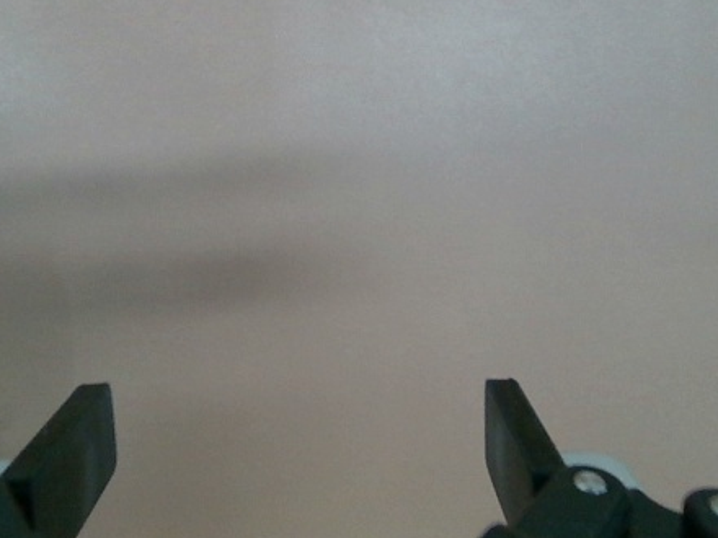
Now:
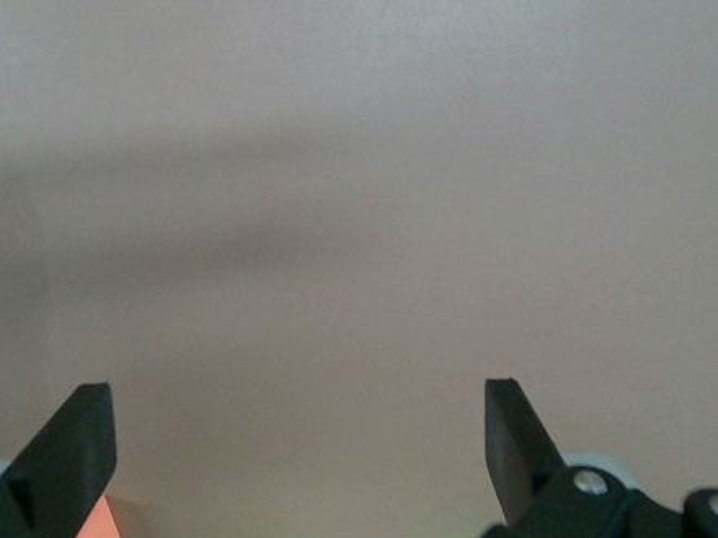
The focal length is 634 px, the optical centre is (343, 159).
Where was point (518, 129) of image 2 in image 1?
[610, 216]
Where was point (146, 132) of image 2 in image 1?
[192, 206]
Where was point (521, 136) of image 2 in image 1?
[613, 223]
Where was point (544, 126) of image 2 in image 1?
[640, 213]
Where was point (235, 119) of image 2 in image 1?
[294, 195]
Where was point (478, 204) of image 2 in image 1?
[563, 299]
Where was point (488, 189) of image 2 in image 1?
[575, 282]
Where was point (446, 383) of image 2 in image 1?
hidden
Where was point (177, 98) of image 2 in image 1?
[229, 169]
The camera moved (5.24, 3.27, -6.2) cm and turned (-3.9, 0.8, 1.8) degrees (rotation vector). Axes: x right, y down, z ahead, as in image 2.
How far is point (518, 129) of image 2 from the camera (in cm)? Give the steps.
Match in image 1: (610, 216)
Lens distortion: small
Without the rotation = (610, 216) rotated by (3.9, -0.8, -1.8) degrees = (600, 164)
Shift in x = 600 − 518 = 82 px
Pixels from centre = 600 − 343 = 257 px
Depth = (focal length × move right − pixels from centre × move ahead) / shift = (634 × 5.24 − 257 × (-6.2)) / 82 = (3322.16 − (-1593.4)) / 82 = 4915.56 / 82 = 59.9 cm
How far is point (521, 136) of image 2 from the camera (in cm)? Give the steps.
Match in image 1: (613, 223)
Lens distortion: small
Without the rotation = (613, 223) rotated by (3.9, -0.8, -1.8) degrees = (603, 171)
Shift in x = 603 − 521 = 82 px
Pixels from centre = 603 − 343 = 260 px
Depth = (focal length × move right − pixels from centre × move ahead) / shift = (634 × 5.24 − 260 × (-6.2)) / 82 = (3322.16 − (-1612)) / 82 = 4934.16 / 82 = 60.2 cm
